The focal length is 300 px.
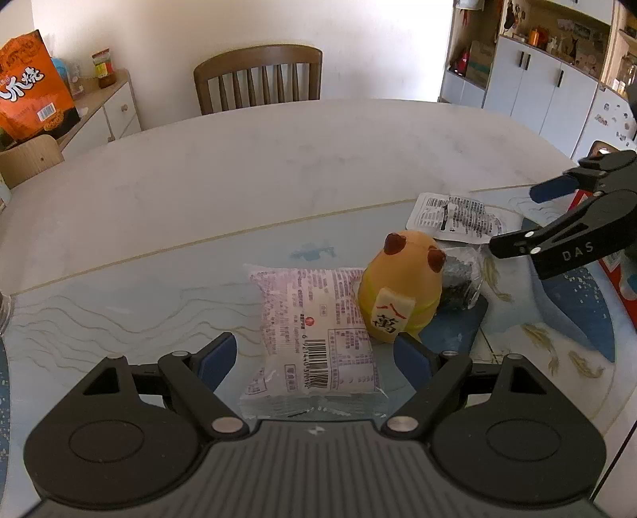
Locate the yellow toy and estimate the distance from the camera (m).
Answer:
(400, 287), 0.144 m

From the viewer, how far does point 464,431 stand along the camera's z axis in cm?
5.1

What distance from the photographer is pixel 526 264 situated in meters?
0.234

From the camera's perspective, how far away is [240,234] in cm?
24.9

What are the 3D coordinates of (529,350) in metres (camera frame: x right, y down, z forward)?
(0.162, 0.065, 0.178)

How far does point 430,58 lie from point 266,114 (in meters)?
1.032

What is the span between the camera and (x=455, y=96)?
234.1cm

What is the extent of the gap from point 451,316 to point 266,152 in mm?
274

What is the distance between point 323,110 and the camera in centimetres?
42.9

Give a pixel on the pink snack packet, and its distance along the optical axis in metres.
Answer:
(315, 331), 0.151 metres

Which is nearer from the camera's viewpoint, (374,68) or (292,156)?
(292,156)

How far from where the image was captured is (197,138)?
1.223 feet

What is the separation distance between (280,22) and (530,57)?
6.385ft

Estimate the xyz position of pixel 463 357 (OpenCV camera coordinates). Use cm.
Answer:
(5.1, 3.2, 9.1)

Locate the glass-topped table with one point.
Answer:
[279, 167]

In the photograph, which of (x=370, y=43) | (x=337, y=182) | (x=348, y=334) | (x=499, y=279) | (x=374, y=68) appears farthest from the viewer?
(x=374, y=68)

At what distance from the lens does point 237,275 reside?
0.728 ft

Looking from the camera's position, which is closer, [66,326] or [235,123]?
[66,326]

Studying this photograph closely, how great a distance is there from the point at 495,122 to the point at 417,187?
37.6 centimetres

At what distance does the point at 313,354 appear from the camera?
147 mm
